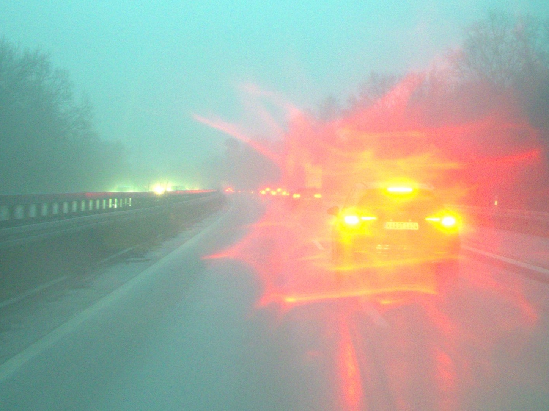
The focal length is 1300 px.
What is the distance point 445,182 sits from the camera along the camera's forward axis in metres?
18.0

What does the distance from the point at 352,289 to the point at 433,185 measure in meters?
1.83

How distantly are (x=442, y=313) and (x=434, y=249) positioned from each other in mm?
889

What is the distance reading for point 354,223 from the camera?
17957 millimetres

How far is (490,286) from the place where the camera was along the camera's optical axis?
17.8 m

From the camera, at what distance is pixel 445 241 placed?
17886 mm

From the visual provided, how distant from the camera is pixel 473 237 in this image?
1794cm

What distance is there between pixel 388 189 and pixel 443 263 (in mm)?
1260

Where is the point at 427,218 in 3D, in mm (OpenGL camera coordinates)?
(2115, -175, -17952)

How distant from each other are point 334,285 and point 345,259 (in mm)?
430

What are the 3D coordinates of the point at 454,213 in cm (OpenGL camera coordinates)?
(250, -11, -1800)

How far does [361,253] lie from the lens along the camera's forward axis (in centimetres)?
1795

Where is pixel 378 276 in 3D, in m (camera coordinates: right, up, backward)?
(1.44, -0.97, -17.93)

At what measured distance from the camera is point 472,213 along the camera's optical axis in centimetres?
1800

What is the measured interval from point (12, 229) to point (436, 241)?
7214 mm

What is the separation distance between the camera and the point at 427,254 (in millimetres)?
17899

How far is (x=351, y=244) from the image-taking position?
17.9 meters

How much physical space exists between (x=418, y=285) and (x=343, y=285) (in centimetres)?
106
